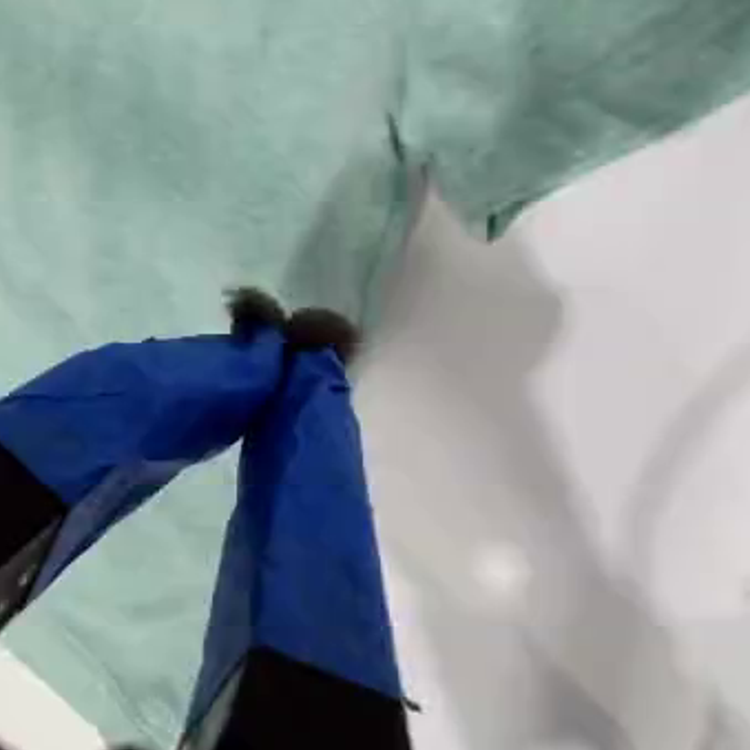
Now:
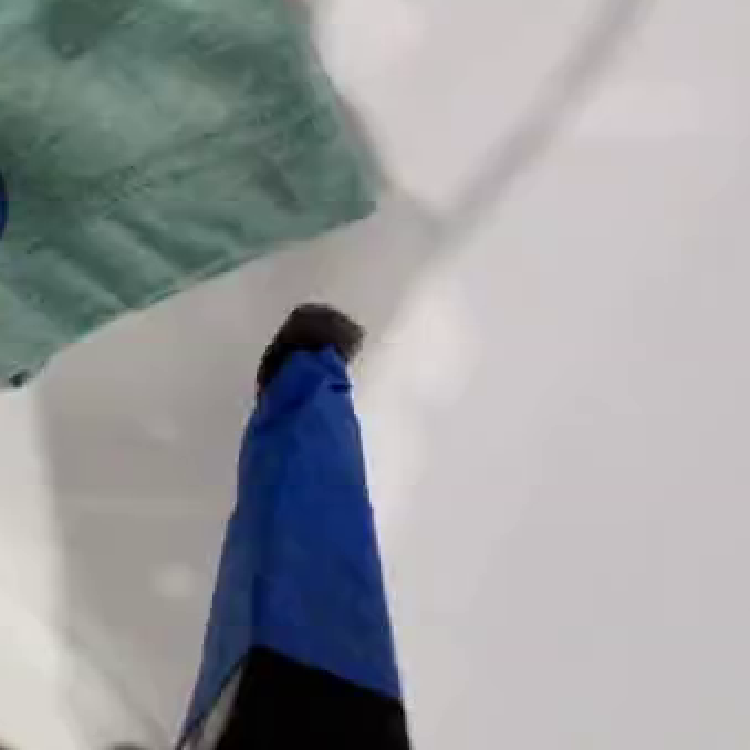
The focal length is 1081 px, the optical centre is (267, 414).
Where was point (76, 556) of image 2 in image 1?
[507, 478]
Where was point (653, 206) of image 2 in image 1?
out of view
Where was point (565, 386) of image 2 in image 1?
out of view
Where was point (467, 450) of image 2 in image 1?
out of view
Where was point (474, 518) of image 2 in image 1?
out of view
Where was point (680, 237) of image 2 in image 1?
out of view
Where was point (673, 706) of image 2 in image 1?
out of view
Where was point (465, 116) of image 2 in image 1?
out of view
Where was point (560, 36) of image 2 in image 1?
out of view
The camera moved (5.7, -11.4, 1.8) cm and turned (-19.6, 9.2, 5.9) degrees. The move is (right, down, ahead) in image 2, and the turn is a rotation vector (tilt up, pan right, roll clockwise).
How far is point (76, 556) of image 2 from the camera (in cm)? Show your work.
Match in image 1: (507, 478)
Lens distortion: small
Without the rotation = (507, 478) rotated by (19.6, -9.2, -5.9) degrees = (320, 85)
Disparity in y = 85 − 556 = -471 px
Pixels from centre = 85 − 414 = -329 px
Depth = (focal length × move down − pixels from centre × move ahead) ÷ disparity = (1081 × (-11.4) − (-329) × 1.8) ÷ (-471) = (-12323.4 − (-592.2)) ÷ (-471) = -11731.2 ÷ (-471) = 24.9 cm
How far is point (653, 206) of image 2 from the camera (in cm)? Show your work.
Match in image 1: out of view, so can't triangulate
Depth by eye ≈ 17.5 cm
